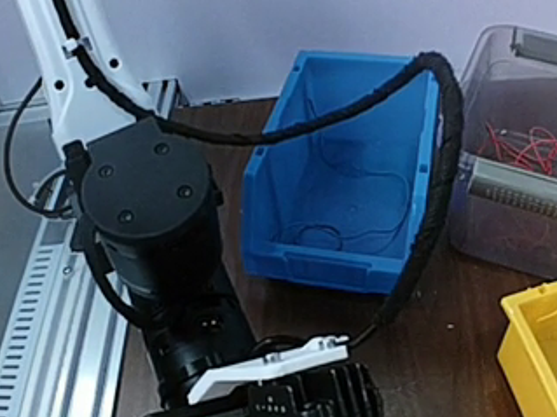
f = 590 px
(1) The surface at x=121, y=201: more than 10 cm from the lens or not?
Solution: yes
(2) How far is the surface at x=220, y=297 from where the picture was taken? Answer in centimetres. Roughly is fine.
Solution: I'd estimate 30 cm.
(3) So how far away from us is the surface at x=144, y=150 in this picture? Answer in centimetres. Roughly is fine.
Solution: Somewhere near 26 cm.
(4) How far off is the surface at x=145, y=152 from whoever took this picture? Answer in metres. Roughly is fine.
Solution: Roughly 0.26 m from the viewpoint.
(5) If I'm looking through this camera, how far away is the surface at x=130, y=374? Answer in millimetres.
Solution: Maybe 491 mm.
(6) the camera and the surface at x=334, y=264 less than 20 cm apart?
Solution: no
